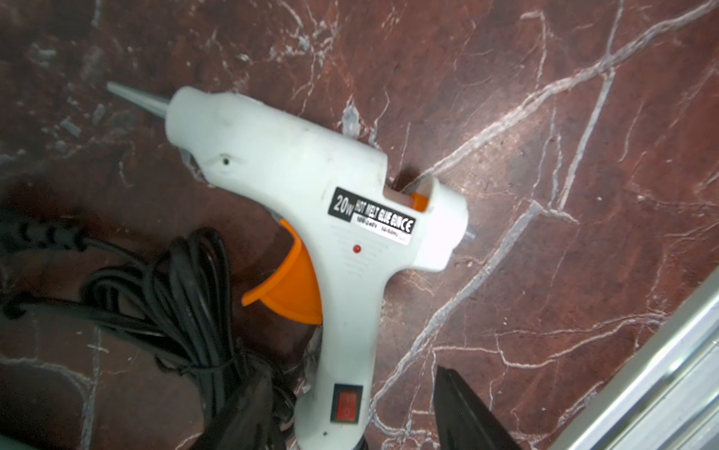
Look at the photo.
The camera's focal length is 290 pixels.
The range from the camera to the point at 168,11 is 9.8 centimeters.
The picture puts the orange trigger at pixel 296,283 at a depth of 10.9 centimeters.
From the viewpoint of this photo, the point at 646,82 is 11.3 centimeters away.
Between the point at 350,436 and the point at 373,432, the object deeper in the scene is the point at 373,432.
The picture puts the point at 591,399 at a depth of 15.1 centimeters.
